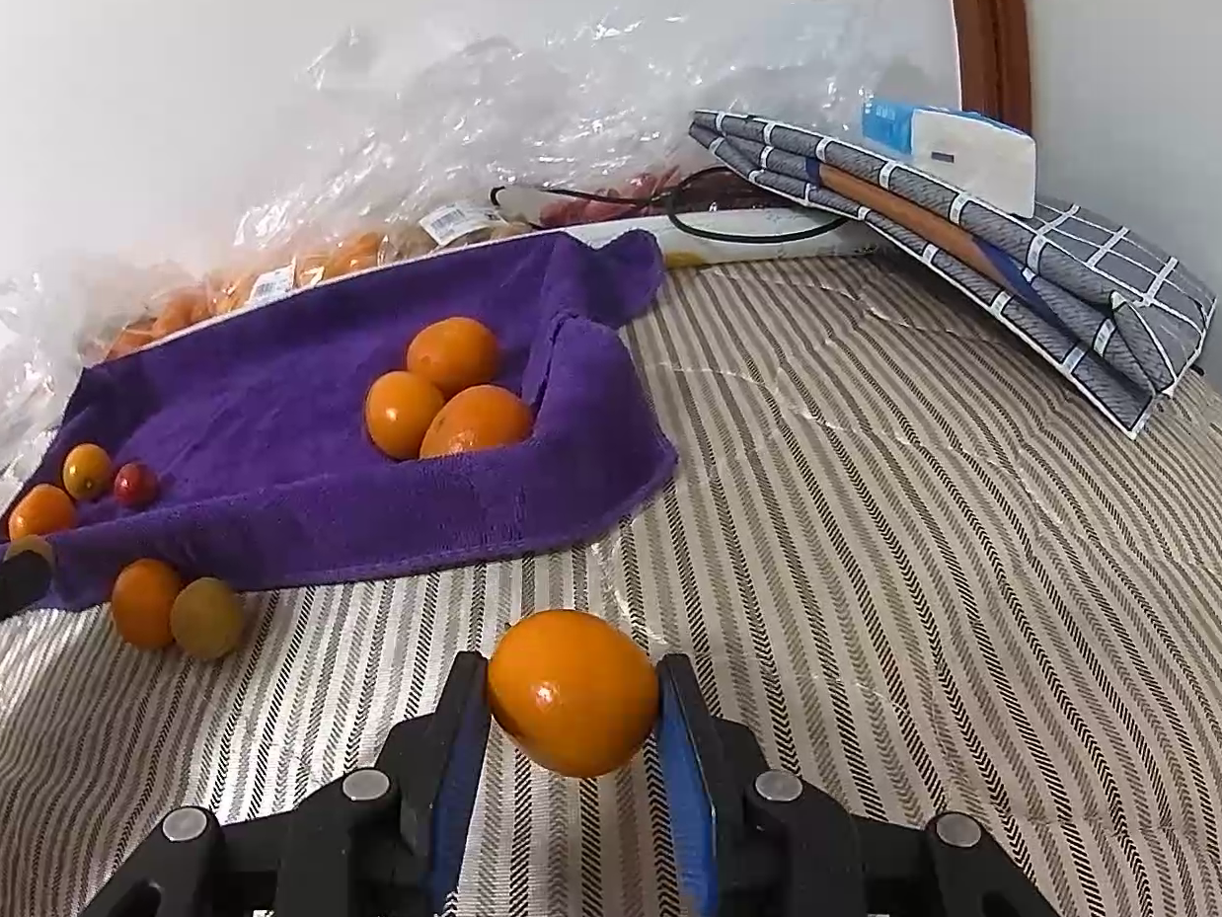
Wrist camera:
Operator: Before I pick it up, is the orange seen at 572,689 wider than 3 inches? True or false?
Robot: False.
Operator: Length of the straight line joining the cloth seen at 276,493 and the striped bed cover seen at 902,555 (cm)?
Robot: About 19.5 centimeters.
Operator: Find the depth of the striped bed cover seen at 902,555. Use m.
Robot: About 0.161 meters.
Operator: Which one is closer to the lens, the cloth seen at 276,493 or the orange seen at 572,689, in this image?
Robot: The orange.
